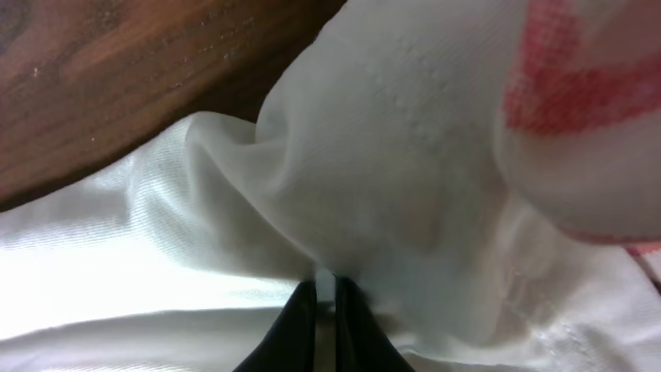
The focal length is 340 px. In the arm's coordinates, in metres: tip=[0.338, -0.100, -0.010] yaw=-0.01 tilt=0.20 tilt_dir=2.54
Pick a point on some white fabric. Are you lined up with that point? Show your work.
White fabric: at (354, 187)
Where the gripper would land: (328, 302)
Gap right in the picture ≈ 0.007 m
Gap up in the picture ≈ 0.036 m
Picture right, in the arm's axes = (cos(yaw), sin(yaw)) = (cos(-0.01), sin(-0.01)) = (1.000, -0.010)
Picture up, in the arm's axes = (-sin(yaw), cos(yaw)) = (0.010, 1.000)
Move = gap right · picture right + gap up · picture up = 0.007 · (1.000, -0.010) + 0.036 · (0.010, 1.000) = (0.007, 0.036) m
Goal = tip + move = (0.338, -0.100) + (0.007, 0.036) = (0.345, -0.064) m
Length of the move = √(0.007² + 0.036²) = 0.037 m
Lined up (within 0.02 m)? 0.037 ≥ 0.02, so no
